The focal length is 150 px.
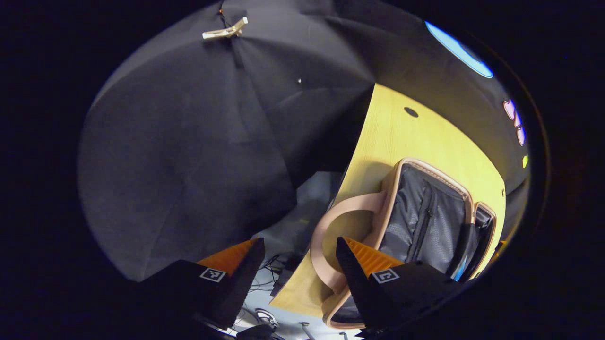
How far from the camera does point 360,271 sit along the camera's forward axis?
77 mm

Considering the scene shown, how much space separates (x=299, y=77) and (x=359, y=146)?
1.021 ft

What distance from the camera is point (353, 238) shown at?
0.191 metres

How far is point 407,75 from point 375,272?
0.580 m

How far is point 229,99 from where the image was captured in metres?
0.260

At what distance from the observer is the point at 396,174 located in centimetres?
17.4

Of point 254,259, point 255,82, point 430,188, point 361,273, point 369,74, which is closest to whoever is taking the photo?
point 361,273

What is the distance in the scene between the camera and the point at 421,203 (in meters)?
0.169

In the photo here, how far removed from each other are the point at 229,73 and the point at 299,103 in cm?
27.2

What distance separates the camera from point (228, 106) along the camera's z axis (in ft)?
0.873

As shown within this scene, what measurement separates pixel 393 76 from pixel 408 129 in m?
0.258

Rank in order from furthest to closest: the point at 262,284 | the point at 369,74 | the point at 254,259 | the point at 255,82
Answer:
the point at 262,284
the point at 369,74
the point at 255,82
the point at 254,259

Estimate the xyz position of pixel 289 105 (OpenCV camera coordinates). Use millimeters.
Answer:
(-51, -238, 429)

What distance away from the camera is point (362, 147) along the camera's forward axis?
0.285 m

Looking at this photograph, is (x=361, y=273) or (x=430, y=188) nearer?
(x=361, y=273)

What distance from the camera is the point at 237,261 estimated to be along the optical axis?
3.33 inches

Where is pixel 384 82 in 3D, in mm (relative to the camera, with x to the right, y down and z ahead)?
(300, -394, 426)

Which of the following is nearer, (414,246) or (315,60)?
(414,246)

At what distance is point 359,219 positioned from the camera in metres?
0.205

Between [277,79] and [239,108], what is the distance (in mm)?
149

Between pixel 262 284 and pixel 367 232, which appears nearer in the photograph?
pixel 367 232

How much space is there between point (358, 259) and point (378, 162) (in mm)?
223

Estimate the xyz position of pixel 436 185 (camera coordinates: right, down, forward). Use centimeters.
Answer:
(21.1, 2.4, 17.9)
